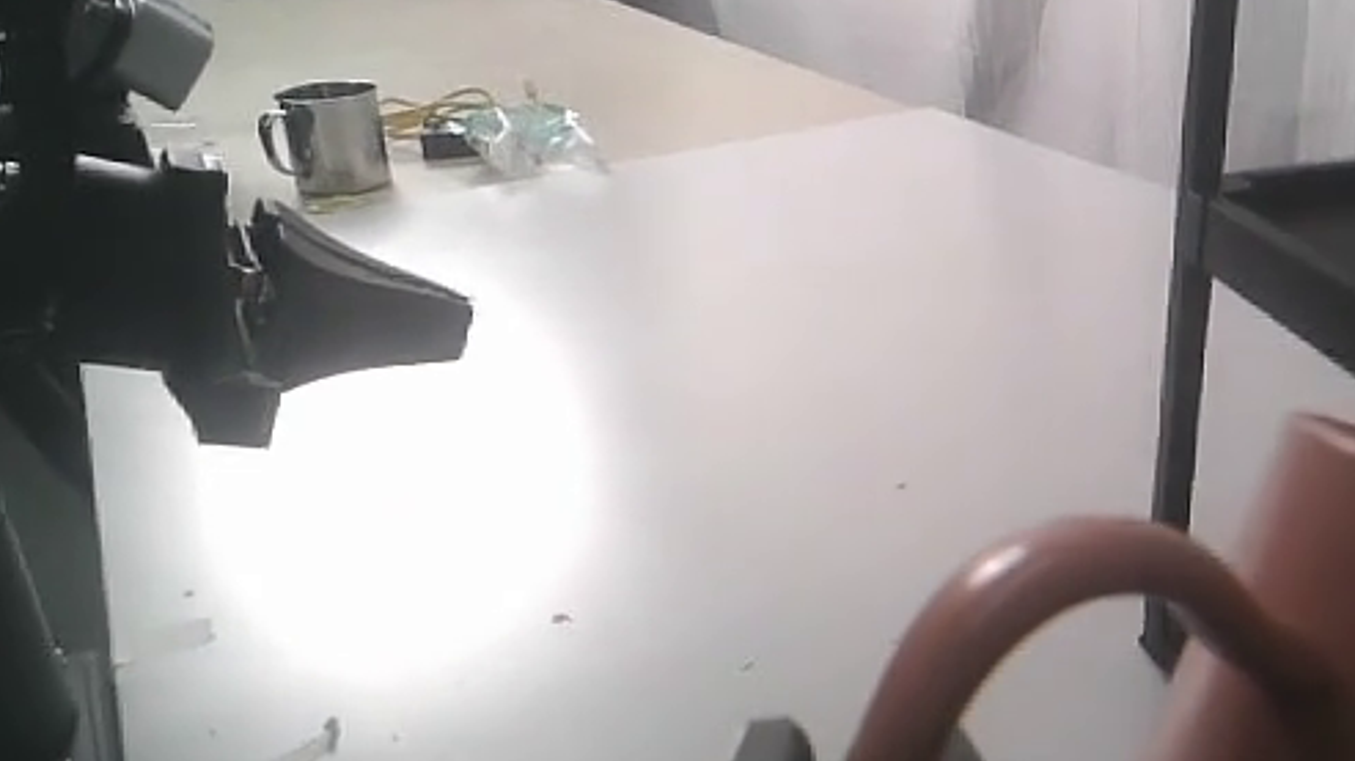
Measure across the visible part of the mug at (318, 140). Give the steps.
Physical size ≈ 10.2 cm
Edge pixels: (264, 150), (383, 130)
Size in pixels = √((383 - 264)² + (150 - 130)²) = 121 px
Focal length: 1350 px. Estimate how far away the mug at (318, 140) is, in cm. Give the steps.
Depth = focal length × physical size / size in pixels = 1350 × 10.2 / 121 = 113.8 cm
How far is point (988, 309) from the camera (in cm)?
89.6
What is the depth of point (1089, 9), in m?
1.429
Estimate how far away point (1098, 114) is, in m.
1.449
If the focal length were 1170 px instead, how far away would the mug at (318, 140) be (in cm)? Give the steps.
Depth = focal length × physical size / size in pixels = 1170 × 10.2 / 121 = 98.6 cm
